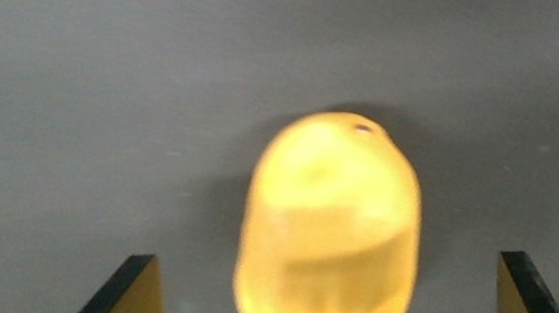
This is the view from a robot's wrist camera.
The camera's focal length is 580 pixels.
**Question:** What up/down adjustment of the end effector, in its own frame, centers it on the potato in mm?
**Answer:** Moving 9 millimeters up aligns it.

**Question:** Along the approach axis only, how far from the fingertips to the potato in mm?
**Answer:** The potato is 15 millimeters ahead.

